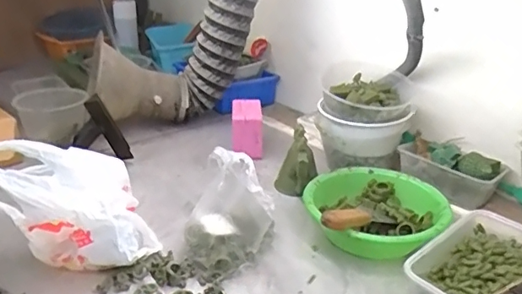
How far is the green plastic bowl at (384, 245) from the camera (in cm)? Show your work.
Endpoints: (307, 210), (452, 211)
Real size: about 21.3 cm
Size in pixels = sqrt((452 - 307)^2 + (211 - 210)^2) = 145 px
Focal length: about 510 px
Depth = focal length * real size / size in pixels = 510 * 21.3 / 145 = 74.9 cm
